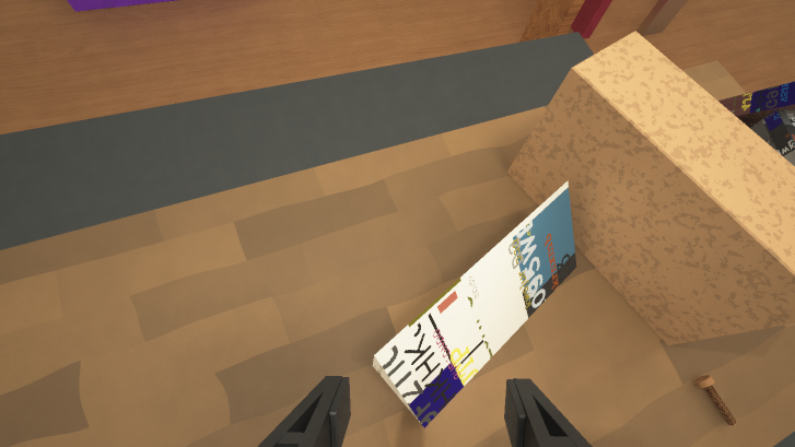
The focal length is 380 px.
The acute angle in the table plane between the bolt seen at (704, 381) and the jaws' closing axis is 63°.
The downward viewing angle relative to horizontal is 65°.
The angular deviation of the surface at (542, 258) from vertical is 38°.
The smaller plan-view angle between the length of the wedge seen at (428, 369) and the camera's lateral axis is 41°.
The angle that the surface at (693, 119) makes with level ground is 0°.
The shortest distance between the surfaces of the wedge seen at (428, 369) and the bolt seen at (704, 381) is 4 inches.
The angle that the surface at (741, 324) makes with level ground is 90°.
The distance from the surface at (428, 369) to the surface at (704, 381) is 7 inches.
